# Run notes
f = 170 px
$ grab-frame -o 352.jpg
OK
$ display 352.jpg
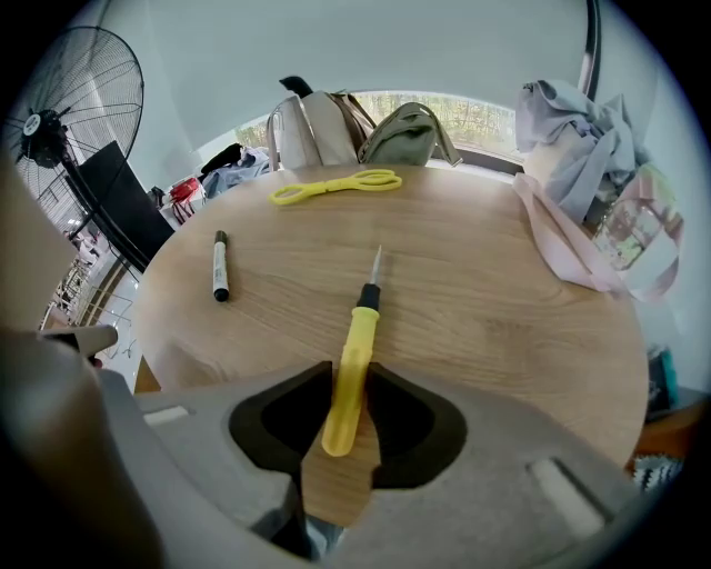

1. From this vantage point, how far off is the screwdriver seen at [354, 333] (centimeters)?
11.3
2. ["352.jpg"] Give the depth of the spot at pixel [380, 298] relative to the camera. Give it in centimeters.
13.8
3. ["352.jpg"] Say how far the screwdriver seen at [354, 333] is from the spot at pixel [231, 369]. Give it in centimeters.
11.3
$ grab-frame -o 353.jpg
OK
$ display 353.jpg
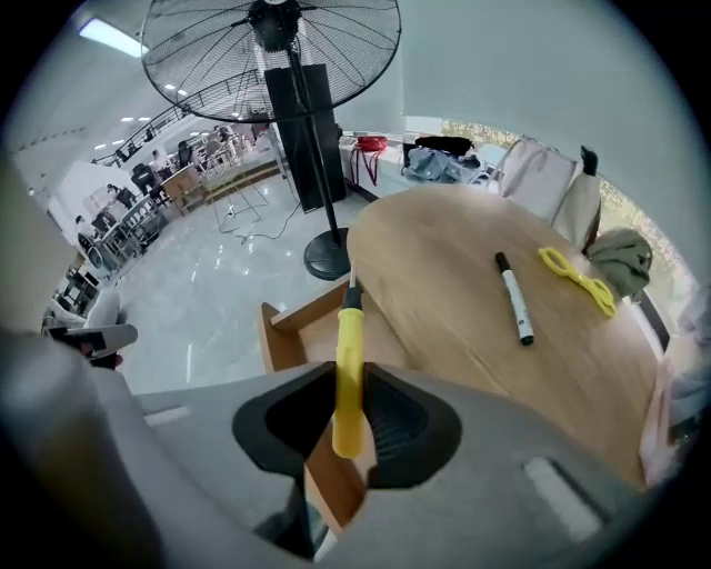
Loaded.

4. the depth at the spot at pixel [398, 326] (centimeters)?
17.9
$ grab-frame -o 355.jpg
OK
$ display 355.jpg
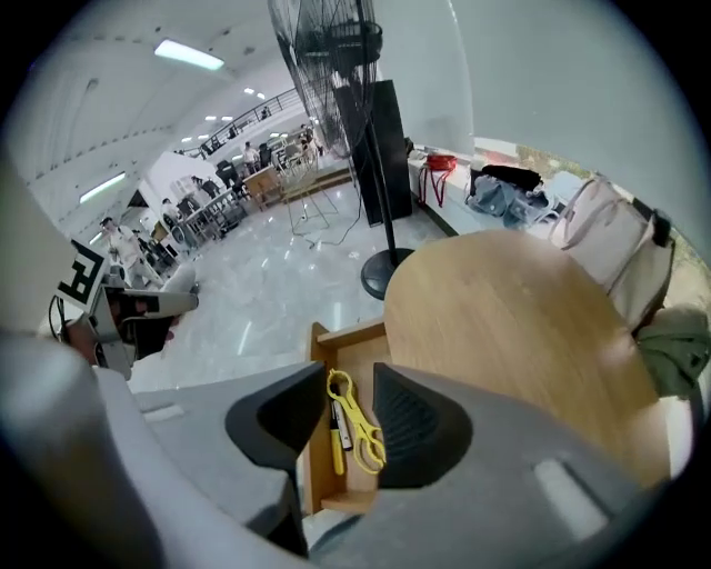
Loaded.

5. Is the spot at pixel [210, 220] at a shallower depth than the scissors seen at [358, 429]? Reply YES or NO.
NO
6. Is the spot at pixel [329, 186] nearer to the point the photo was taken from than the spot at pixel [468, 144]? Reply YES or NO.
NO
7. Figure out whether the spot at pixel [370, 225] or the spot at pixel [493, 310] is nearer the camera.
spot at pixel [493, 310]
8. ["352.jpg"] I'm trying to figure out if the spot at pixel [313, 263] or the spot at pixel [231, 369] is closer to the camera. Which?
spot at pixel [231, 369]
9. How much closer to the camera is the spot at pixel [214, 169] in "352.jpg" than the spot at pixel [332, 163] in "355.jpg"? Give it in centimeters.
242.9
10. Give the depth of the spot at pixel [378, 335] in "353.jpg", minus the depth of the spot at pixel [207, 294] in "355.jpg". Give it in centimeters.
-120.4
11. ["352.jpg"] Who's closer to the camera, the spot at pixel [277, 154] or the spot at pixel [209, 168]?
spot at pixel [277, 154]
